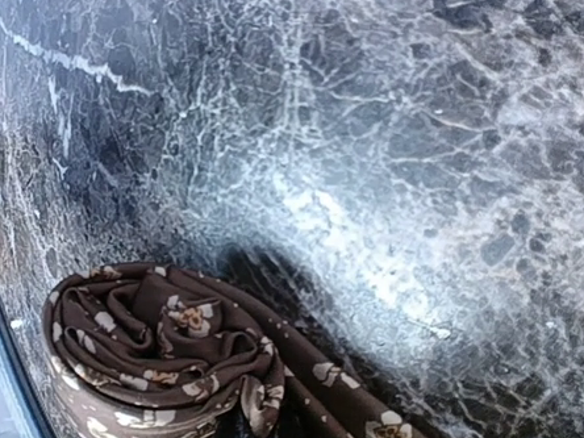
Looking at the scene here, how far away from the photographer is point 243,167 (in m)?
0.10

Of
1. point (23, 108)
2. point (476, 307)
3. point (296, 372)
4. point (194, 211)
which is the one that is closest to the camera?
point (476, 307)

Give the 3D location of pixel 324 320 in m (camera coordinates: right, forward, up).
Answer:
(0.007, 0.091, -0.021)

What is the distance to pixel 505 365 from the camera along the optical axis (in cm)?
6.7

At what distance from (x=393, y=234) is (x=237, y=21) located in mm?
60

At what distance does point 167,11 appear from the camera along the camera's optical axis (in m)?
0.11

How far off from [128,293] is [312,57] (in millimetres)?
64

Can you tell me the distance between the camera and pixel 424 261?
75mm

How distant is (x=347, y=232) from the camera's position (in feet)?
0.28

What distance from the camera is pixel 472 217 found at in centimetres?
6.9

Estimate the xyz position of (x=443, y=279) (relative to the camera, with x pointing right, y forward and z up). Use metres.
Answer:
(0.026, 0.073, -0.010)

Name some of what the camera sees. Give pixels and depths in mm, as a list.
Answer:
- roll (144, 370): 81 mm

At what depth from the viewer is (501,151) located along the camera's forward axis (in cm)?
6.4

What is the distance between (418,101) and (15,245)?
0.860ft

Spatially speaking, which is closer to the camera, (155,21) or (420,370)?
(420,370)

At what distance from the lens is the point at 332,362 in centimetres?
9.1

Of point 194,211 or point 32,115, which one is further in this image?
point 32,115

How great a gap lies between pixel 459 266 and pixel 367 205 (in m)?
0.02
